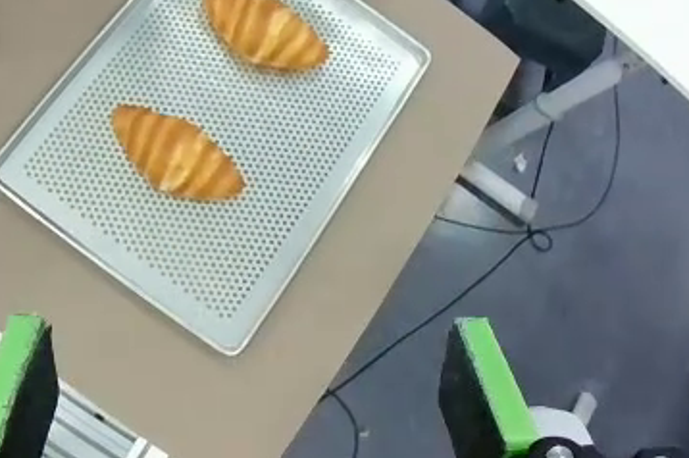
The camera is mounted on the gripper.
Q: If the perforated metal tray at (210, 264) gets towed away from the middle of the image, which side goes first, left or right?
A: left
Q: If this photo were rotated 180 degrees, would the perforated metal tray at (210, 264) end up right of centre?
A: yes
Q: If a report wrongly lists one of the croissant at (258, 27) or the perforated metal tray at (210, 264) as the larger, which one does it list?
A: the croissant
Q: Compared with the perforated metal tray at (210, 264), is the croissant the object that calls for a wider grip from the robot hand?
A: no
